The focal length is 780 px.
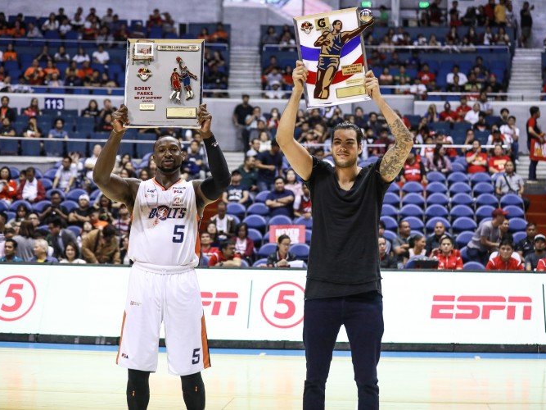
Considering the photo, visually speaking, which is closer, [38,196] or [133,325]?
[133,325]

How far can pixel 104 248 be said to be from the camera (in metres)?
12.8

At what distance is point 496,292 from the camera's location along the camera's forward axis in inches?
433

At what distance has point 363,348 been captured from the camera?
477 cm

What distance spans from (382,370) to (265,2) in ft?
65.9

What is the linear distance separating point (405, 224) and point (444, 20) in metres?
14.8

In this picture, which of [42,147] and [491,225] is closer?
[491,225]

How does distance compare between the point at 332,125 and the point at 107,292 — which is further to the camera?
the point at 332,125

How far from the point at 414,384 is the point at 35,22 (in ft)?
70.0

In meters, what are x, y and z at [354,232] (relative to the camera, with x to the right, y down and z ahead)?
(0.51, 0.17, 4.91)

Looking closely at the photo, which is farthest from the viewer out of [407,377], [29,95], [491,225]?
[29,95]

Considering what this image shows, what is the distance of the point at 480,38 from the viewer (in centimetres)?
2480

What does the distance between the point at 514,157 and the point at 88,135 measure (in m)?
10.4

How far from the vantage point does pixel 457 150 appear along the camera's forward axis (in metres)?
19.5

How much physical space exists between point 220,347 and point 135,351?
232 inches

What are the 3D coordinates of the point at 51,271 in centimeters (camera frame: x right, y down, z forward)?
(-326, 97, 1152)

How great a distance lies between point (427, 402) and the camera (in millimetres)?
7345

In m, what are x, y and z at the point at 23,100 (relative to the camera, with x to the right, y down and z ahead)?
(-7.08, -2.96, 22.25)

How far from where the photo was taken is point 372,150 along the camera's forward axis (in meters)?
19.0

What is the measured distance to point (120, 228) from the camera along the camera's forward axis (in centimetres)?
1492

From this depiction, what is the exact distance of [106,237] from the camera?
12834mm

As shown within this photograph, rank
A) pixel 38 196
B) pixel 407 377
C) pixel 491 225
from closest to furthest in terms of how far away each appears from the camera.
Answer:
pixel 407 377 < pixel 491 225 < pixel 38 196

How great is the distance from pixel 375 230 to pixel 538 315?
6.79 meters
